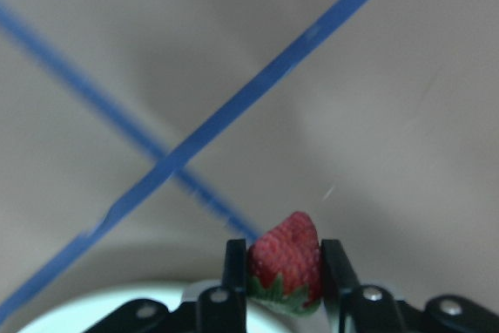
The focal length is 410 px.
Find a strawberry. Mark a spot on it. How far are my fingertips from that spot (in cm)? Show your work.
Where the fingertips would meet: at (285, 264), depth ≈ 15.9 cm
Strawberry: at (285, 257), depth ≈ 14.7 cm
Forward = object depth − fingertip depth = 14.7 − 15.9 = -1.2 cm
Right of the fingertips ≈ -0.1 cm
Down from the fingertips ≈ -0.5 cm
Distance = √(forward² + right² + down²) = √((-1.2)² + (-0.1)² + (-0.5)²) = 1.3 cm
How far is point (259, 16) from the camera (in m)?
0.191
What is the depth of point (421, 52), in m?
0.207
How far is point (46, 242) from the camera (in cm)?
21.8
